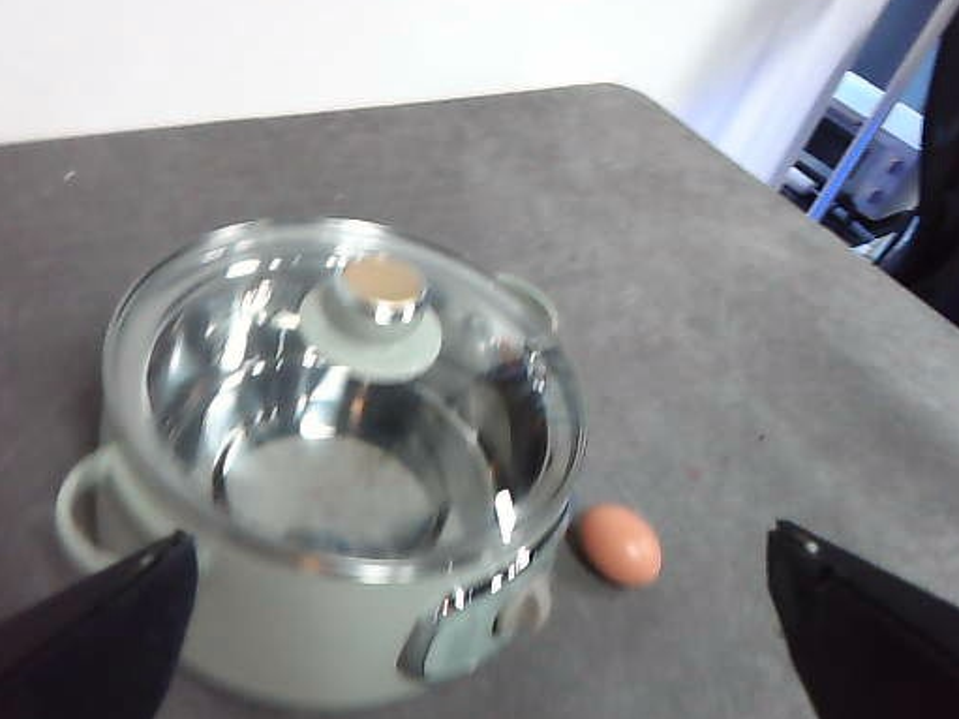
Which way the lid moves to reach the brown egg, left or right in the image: right.
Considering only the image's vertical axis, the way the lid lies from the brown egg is up.
